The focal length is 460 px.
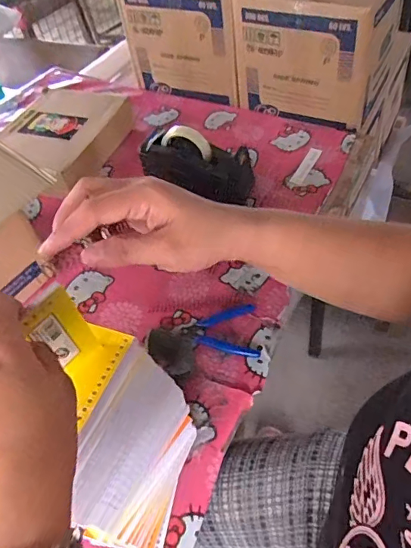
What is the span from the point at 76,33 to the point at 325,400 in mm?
2325

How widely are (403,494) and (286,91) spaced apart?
86.6 centimetres

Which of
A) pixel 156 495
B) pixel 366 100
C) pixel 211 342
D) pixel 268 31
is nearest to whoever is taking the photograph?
pixel 156 495

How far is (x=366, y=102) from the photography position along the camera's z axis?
0.949m

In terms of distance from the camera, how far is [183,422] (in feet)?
1.651

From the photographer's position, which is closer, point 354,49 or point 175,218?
point 175,218

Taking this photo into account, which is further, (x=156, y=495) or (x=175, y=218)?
(x=156, y=495)

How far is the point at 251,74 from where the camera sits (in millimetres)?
959

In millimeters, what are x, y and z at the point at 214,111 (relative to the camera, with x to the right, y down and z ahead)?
(21, -390, 1070)

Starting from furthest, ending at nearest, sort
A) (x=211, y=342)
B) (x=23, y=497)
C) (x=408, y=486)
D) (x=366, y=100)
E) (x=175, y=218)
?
1. (x=366, y=100)
2. (x=211, y=342)
3. (x=175, y=218)
4. (x=408, y=486)
5. (x=23, y=497)

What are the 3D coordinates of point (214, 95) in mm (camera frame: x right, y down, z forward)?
(20, -419, 1046)

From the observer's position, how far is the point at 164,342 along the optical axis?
65.9 centimetres

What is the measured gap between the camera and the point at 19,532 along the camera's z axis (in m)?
0.202

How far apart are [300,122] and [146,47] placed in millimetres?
397

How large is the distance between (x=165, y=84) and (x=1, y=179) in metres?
0.674

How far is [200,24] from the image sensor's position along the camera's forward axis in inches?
36.24

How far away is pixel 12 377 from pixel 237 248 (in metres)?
0.179

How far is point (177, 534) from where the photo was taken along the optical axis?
1.726 ft

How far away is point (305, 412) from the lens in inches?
53.05

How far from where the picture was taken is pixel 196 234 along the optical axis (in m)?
0.329

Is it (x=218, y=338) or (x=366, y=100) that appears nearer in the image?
(x=218, y=338)

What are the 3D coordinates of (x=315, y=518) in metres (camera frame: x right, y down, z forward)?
(0.121, 0.265, 0.518)

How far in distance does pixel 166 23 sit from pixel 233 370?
2.464 ft
